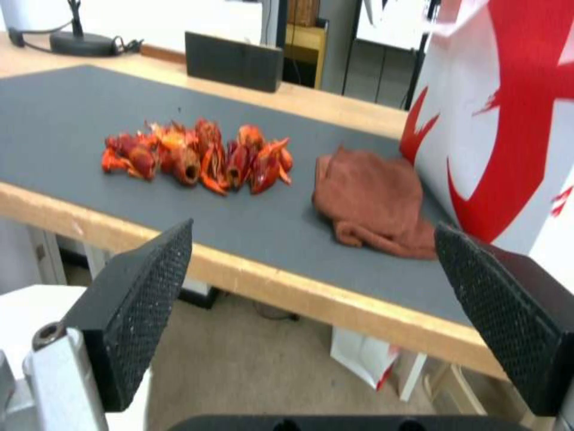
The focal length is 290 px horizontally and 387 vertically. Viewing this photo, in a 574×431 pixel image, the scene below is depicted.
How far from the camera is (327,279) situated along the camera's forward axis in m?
0.251

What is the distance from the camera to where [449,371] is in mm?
1011

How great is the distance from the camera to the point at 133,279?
81 millimetres

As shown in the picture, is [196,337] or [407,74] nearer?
[196,337]

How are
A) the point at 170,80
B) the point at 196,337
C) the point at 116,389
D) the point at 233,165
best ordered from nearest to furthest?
the point at 116,389 → the point at 233,165 → the point at 170,80 → the point at 196,337

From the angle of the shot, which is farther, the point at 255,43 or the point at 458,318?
the point at 255,43

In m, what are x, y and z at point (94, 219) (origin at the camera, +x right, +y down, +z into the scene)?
(-0.178, 0.001, 0.265)

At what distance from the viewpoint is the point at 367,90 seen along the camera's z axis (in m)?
2.714

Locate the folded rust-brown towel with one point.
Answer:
(374, 200)

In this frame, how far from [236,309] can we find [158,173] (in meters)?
0.978

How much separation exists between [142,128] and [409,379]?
1.037 metres

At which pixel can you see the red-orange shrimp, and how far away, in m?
(194, 156), 0.323 m

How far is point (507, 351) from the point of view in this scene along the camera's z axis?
0.084 metres

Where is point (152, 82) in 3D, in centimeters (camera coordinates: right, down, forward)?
(-29.5, -22.1, 62.8)

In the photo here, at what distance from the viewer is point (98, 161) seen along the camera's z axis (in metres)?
0.340

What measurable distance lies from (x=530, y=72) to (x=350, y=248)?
193 millimetres

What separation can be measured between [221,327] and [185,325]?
0.471 ft

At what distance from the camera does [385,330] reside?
239 mm

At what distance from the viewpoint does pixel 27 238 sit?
3.282ft
